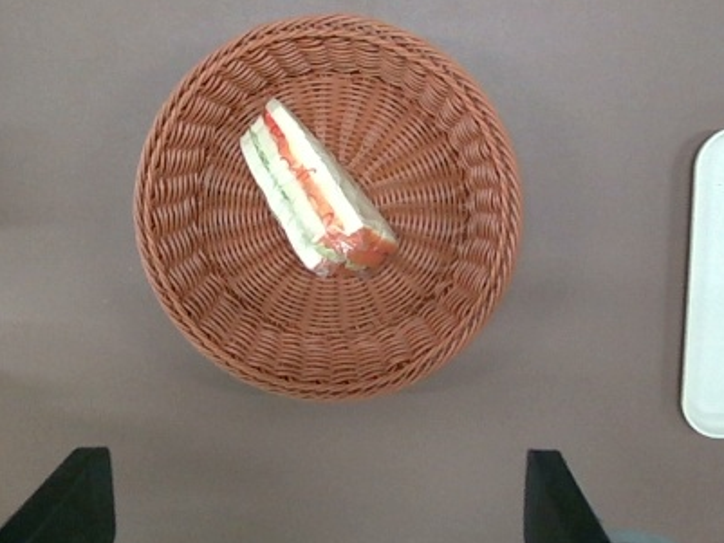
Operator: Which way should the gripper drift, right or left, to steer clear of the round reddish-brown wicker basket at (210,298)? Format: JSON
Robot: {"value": "right"}
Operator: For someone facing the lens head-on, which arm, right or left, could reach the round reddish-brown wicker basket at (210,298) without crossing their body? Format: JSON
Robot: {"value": "right"}
